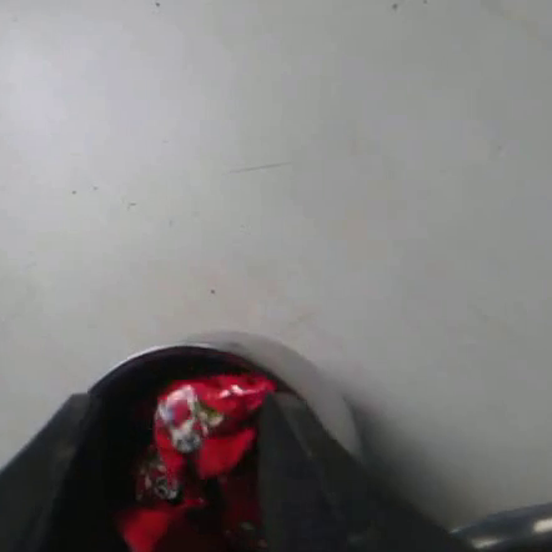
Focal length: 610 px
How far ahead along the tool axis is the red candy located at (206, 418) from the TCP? Roughly 1.7 centimetres ahead of the tips.
